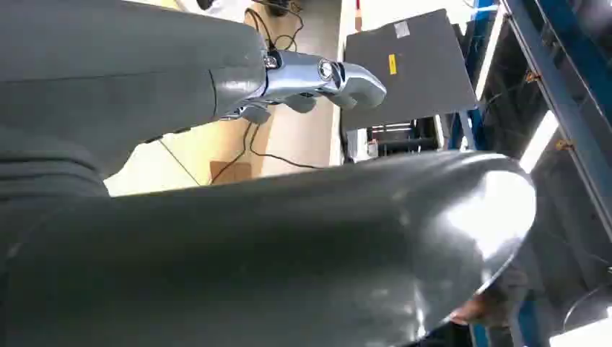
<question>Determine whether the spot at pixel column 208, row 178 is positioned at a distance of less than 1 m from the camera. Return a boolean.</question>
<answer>True</answer>
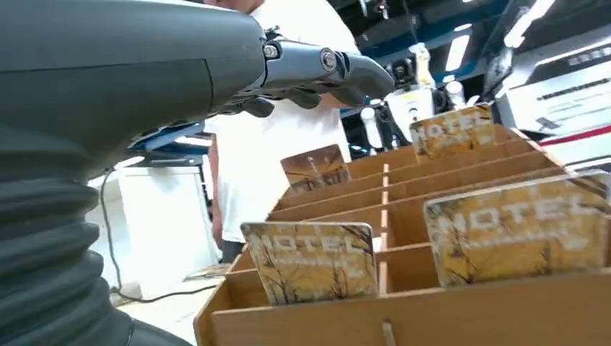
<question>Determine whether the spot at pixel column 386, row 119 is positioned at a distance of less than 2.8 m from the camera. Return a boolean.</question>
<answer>True</answer>
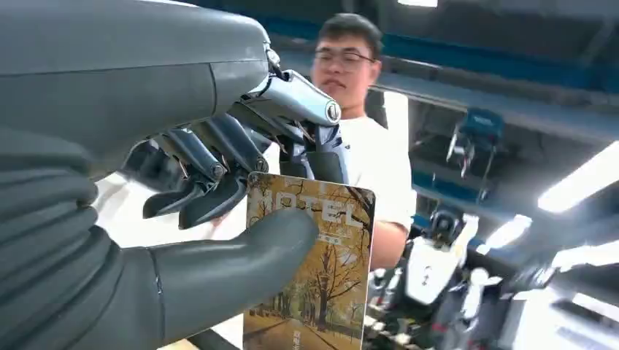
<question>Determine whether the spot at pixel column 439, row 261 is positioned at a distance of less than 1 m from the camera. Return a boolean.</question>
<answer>False</answer>
